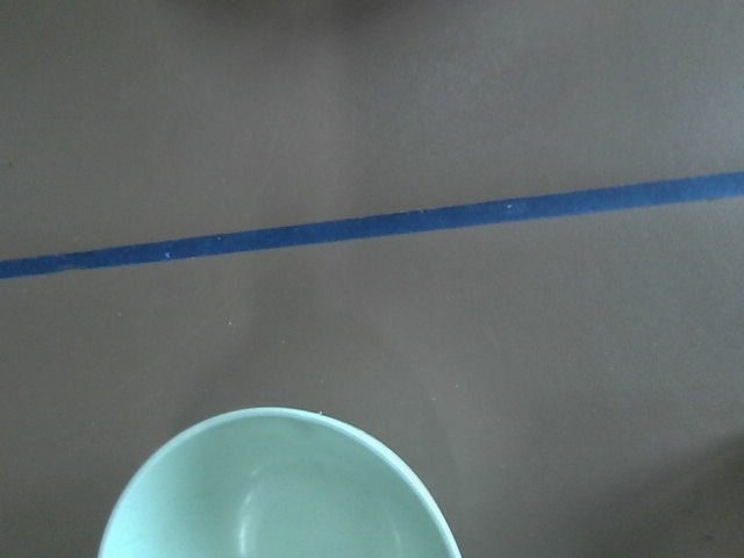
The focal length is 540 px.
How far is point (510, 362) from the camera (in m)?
0.228
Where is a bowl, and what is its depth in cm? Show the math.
Position in the image: (257, 483)
Opposite edges: (129, 483), (421, 483)
Size in the image = 421 - 129 = 292 px
Actual size ≈ 11.4 cm
Distance from the camera = focal length · actual size / size in the image = 540 · 11.4 / 292 = 21.1 cm
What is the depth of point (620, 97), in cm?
23.0
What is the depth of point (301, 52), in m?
0.261
